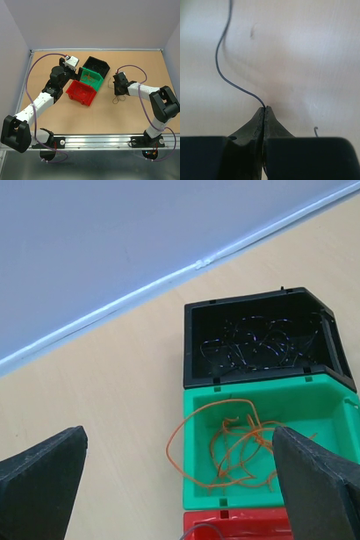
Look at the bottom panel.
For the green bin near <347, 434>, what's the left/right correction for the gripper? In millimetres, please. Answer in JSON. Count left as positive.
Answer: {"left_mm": -158}
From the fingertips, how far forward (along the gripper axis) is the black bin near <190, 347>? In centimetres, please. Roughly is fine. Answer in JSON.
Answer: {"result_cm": 19}
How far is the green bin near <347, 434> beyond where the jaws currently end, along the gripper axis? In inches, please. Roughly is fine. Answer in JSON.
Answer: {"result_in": 4}
